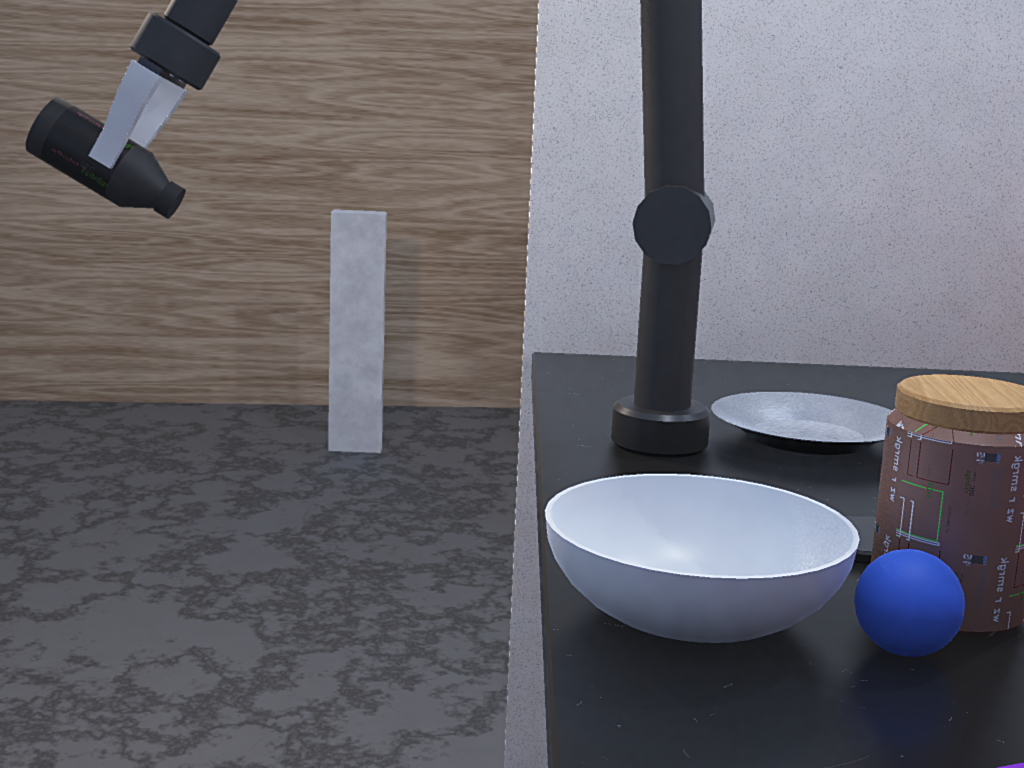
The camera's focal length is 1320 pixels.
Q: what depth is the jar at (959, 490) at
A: Roughly 0.714 meters.
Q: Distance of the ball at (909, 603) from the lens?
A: Roughly 0.680 meters.
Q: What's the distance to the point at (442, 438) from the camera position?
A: Roughly 3.542 meters.
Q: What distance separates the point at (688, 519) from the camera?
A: Roughly 0.818 meters.
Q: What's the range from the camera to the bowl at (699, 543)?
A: Roughly 0.810 meters.
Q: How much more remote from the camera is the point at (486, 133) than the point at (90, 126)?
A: Roughly 2.593 meters.
